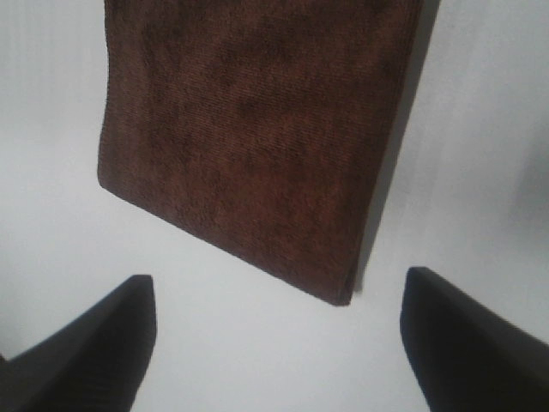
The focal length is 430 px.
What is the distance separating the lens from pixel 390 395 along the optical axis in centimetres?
19.5

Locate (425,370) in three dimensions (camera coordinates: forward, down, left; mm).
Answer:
(107, 44, -37)

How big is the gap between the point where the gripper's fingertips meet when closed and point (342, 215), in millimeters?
66

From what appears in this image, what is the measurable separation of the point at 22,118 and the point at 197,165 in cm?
17.1

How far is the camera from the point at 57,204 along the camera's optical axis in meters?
0.311

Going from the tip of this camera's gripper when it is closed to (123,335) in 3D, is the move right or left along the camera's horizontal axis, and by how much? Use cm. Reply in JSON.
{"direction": "left", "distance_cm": 3.4}

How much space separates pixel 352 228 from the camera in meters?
0.175

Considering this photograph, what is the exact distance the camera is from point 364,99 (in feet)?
0.537

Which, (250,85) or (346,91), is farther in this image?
(250,85)

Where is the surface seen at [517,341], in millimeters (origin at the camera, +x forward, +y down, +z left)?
(81, 28, -45)

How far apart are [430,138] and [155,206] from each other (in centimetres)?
15.5

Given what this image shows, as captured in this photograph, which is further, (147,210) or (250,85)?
(147,210)

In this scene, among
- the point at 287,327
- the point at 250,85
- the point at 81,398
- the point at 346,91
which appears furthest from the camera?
the point at 287,327

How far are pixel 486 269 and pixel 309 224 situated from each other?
0.071m

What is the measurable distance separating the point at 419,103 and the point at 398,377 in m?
0.118

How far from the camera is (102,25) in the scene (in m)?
0.243

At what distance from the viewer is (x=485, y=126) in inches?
5.93

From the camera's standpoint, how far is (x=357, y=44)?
6.31 inches

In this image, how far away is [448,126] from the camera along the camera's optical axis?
0.516 feet

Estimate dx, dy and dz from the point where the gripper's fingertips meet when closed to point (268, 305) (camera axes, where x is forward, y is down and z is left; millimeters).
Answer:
(103, 28, 3)

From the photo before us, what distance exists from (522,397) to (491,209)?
99 millimetres

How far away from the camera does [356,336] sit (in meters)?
0.198

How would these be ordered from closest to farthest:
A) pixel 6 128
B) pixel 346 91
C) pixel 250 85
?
1. pixel 346 91
2. pixel 250 85
3. pixel 6 128

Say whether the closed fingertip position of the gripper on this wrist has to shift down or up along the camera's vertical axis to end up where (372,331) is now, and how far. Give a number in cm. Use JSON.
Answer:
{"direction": "down", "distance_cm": 3.1}

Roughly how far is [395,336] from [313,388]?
59 mm

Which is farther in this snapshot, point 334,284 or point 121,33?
point 121,33

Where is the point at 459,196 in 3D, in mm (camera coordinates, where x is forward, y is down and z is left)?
(160, 2, -68)
